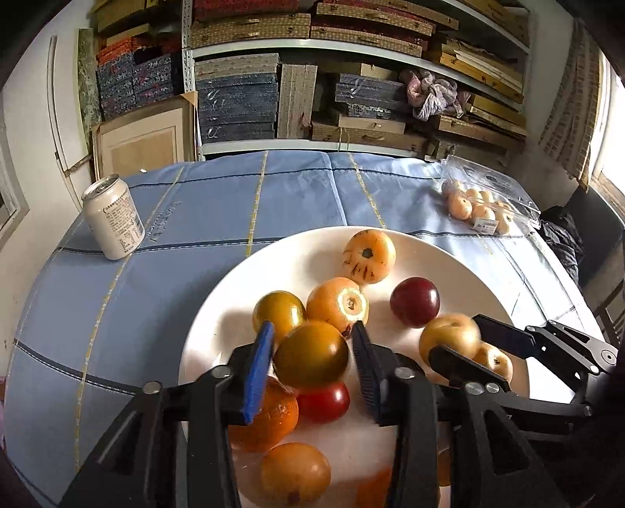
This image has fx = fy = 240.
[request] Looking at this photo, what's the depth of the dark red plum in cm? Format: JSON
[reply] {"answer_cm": 16.6}
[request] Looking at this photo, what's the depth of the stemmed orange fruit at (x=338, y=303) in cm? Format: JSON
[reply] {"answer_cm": 15.4}
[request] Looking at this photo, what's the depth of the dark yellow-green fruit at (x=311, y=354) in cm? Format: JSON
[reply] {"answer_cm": 10.9}
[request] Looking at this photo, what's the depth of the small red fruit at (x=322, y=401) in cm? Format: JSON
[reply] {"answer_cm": 11.9}
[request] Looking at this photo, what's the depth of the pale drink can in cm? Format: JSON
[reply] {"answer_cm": 18.8}
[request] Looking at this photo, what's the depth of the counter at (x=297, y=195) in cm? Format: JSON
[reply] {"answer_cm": 32.3}
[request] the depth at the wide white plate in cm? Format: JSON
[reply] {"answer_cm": 19.6}
